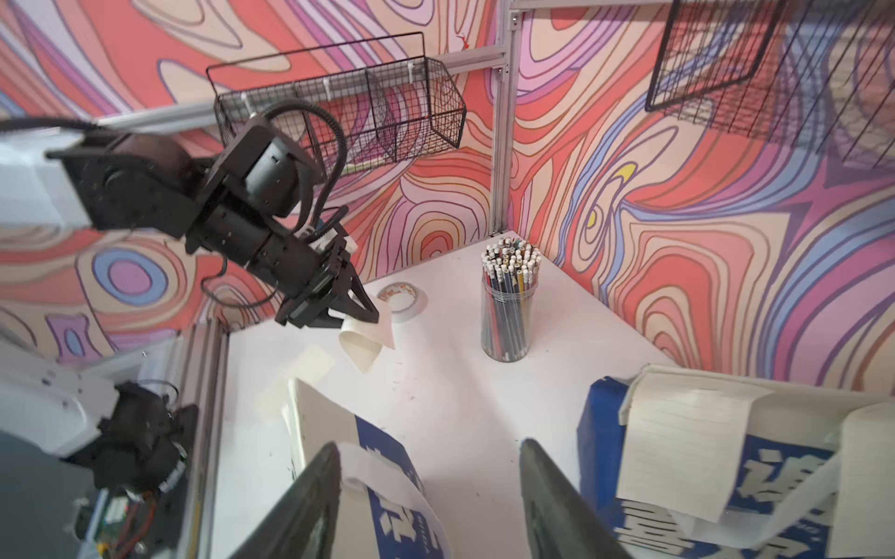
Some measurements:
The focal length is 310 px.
Query: How far should the hand move laterally to line up with the white receipt seen at x=688, y=418?
a) 189 mm right
b) 189 mm left
Result: a
Query: Is the white receipt seen at x=688, y=418 beyond where the jaws end up after a 70 mm advance along their pointing direction?
a) Yes
b) No
Result: a
